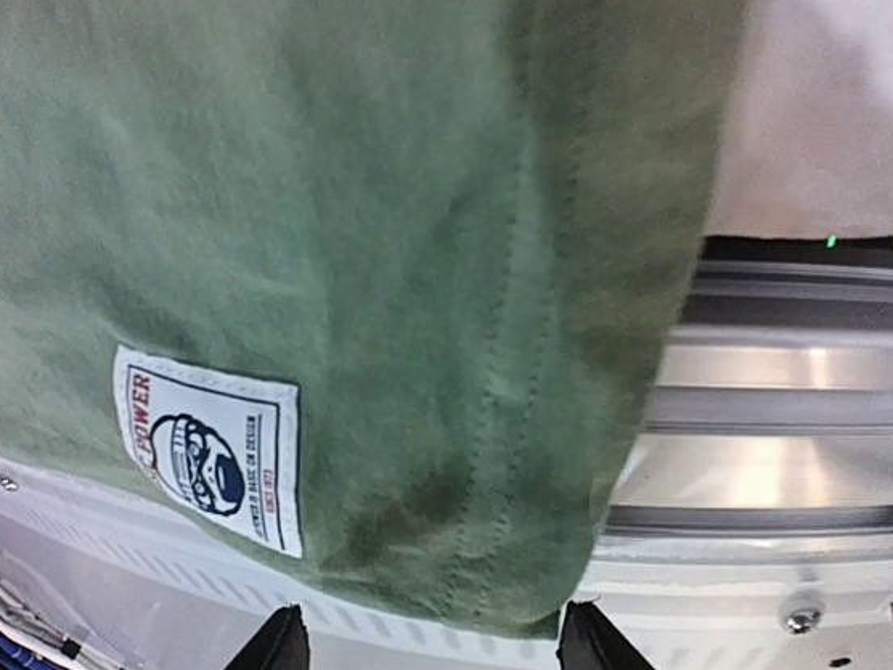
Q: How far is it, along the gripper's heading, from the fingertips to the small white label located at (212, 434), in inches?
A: roughly 0.6 in
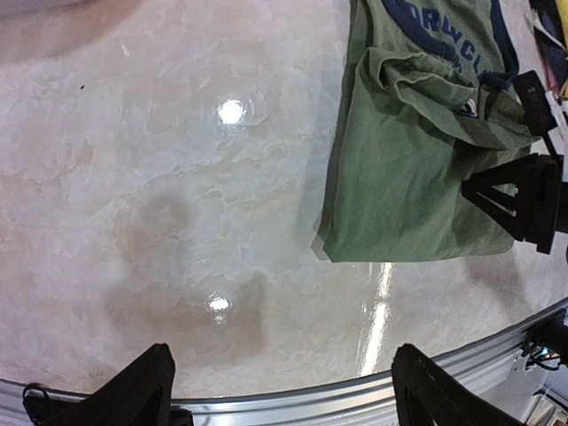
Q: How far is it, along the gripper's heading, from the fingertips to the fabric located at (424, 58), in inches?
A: roughly 7.2 in
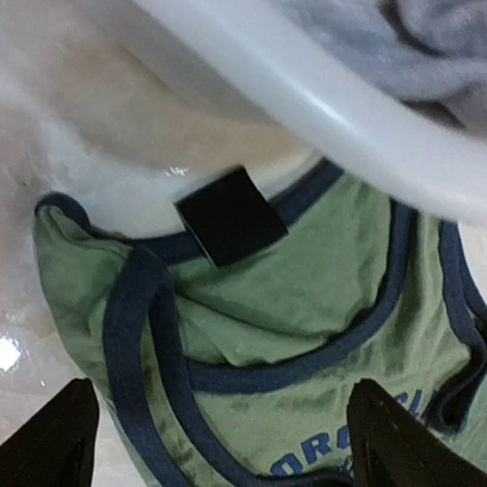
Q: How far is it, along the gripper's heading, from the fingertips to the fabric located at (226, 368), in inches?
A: roughly 3.4 in
